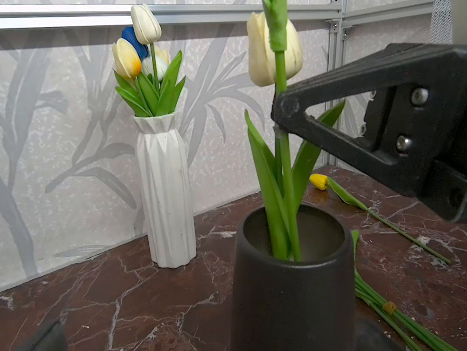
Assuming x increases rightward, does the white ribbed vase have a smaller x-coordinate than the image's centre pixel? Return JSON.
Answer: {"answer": "yes"}
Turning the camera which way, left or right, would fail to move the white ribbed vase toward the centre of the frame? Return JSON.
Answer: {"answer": "right"}
